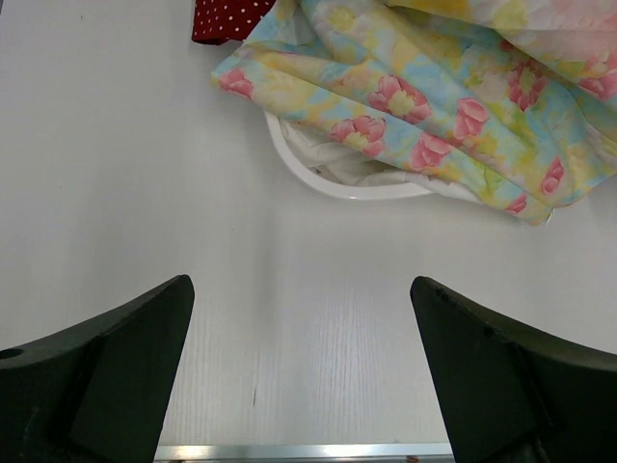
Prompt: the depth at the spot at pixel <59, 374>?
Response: Approximately 0.068m.

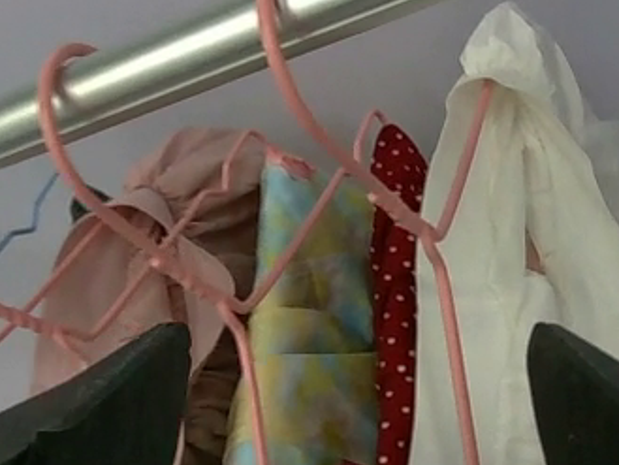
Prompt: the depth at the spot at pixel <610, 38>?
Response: Approximately 0.539m.

